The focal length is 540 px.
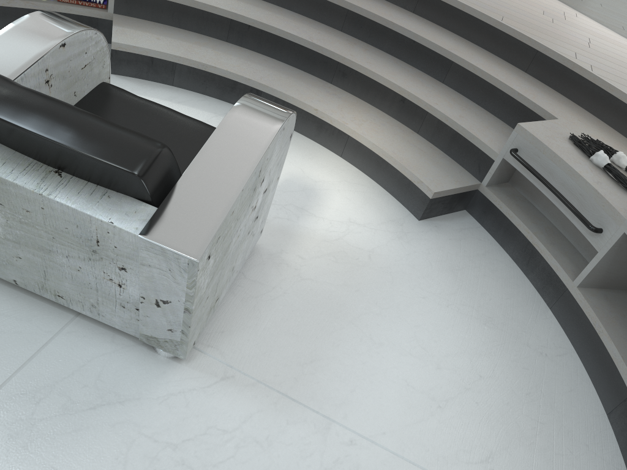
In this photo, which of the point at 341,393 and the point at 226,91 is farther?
the point at 226,91

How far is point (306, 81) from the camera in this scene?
2.96 meters

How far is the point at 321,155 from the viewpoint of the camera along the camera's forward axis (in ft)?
9.04

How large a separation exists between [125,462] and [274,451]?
0.39m

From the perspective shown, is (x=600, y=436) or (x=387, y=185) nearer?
(x=600, y=436)

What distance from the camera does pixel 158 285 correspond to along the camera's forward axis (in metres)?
1.34

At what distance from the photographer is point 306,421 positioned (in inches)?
62.6

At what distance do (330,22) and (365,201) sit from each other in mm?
1271

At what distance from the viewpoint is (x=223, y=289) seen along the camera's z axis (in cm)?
173

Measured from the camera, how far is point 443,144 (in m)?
2.79

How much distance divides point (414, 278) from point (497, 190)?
748mm

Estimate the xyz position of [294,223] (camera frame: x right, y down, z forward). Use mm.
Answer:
(-78, 21, 2274)

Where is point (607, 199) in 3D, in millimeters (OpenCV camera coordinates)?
(1147, -74, 2116)

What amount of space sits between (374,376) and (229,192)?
84 centimetres

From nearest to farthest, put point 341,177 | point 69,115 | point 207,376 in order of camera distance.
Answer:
point 69,115, point 207,376, point 341,177

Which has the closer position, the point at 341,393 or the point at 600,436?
the point at 341,393

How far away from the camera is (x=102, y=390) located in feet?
4.85

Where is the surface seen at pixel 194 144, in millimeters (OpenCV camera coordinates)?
(-382, -238, 1743)

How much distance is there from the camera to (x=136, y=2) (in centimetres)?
288

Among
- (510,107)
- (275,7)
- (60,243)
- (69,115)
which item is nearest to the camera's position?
(69,115)

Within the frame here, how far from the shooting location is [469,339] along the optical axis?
2055mm

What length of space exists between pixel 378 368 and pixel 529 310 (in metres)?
0.85

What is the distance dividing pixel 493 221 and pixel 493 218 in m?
0.01
